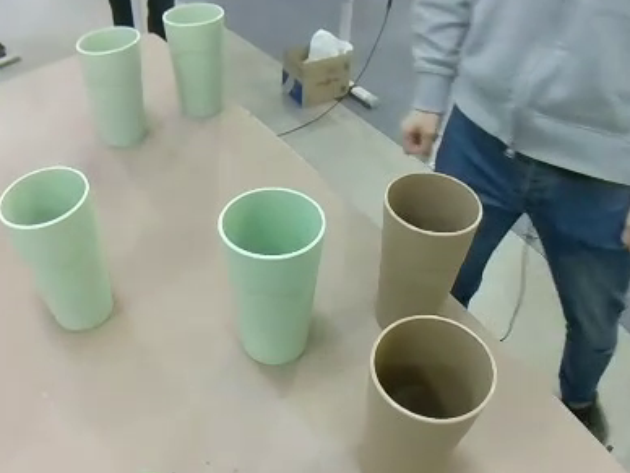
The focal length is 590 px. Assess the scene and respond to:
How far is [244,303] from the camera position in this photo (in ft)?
1.671

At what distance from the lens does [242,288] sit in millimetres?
496

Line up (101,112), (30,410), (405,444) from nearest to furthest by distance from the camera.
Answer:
(405,444), (30,410), (101,112)

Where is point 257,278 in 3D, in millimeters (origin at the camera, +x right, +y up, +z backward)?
(-46, -34, -475)

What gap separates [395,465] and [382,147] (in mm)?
1989

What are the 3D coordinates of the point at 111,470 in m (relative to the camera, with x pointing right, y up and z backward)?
(-0.185, -0.210, -0.486)

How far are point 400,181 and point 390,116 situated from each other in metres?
2.028

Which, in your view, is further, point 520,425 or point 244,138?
point 244,138

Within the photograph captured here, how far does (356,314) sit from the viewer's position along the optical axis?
587 mm

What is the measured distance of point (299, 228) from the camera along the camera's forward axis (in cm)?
53.6

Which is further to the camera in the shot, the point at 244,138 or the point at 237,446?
the point at 244,138

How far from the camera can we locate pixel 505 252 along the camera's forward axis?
6.059ft

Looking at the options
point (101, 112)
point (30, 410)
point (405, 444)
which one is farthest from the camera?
point (101, 112)

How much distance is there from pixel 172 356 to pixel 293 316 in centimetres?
14.7

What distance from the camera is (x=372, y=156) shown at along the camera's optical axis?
2276 mm

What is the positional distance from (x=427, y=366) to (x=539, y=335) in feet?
4.245

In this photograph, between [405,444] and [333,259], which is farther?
[333,259]

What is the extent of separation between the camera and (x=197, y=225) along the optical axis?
71.3 centimetres

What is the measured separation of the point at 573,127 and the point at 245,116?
47.1 cm

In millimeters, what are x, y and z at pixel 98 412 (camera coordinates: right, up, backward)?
(-212, -169, -534)

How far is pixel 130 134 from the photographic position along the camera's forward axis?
0.861 metres

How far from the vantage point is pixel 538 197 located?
0.888 m

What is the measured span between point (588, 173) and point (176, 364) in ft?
1.956
